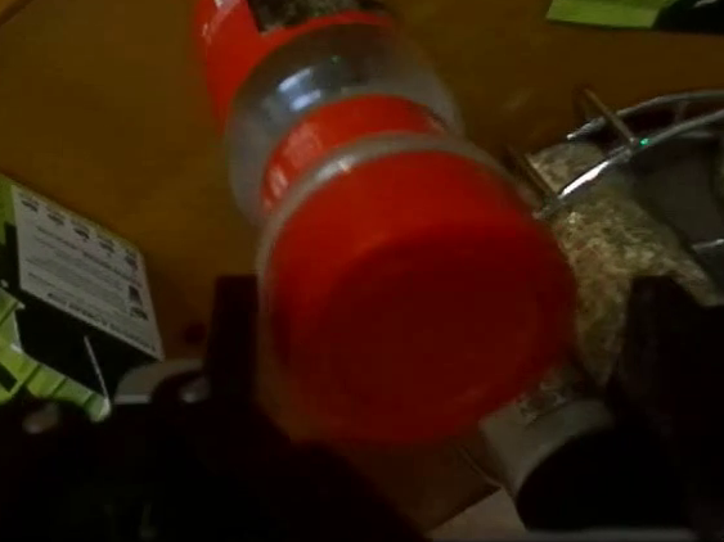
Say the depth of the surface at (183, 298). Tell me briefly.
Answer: Measured from the camera, the surface at (183, 298) is 0.327 m away.
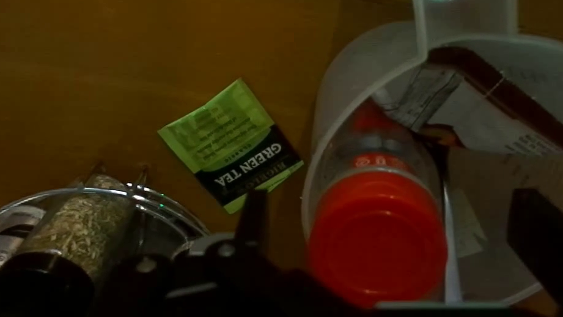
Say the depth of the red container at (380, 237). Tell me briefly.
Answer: Measured from the camera, the red container at (380, 237) is 0.165 m away.
